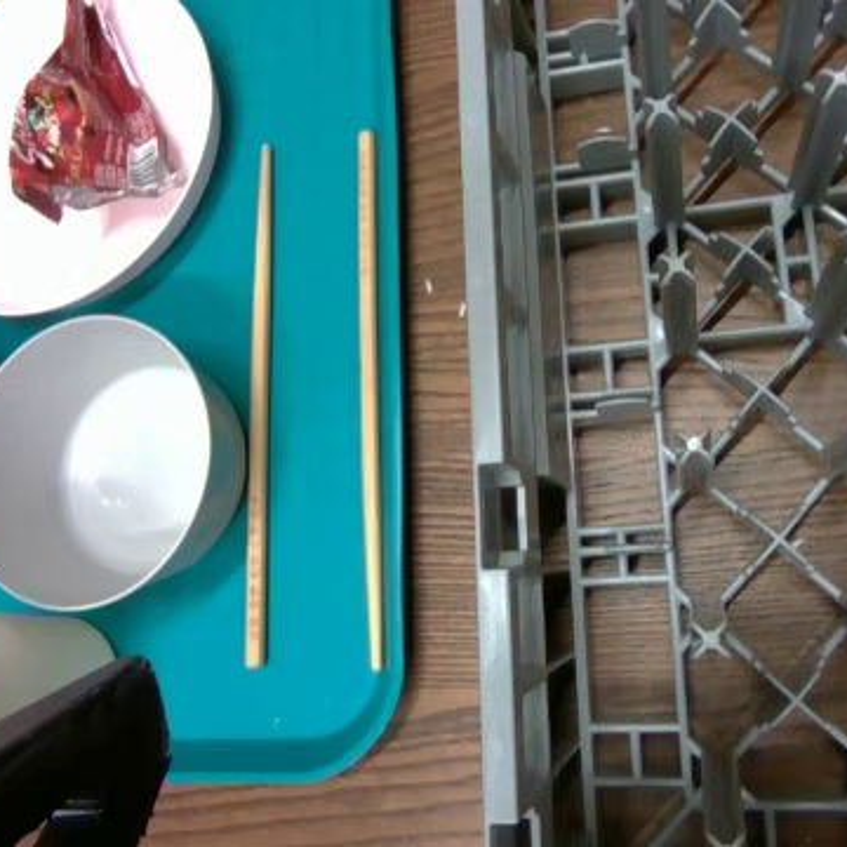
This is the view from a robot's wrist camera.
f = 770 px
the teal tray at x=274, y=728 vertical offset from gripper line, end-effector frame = Down 18 cm.
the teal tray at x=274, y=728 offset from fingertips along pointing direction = 16 cm.
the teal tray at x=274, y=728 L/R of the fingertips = Left.
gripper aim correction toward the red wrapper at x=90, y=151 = Left 20 cm; up 4 cm.
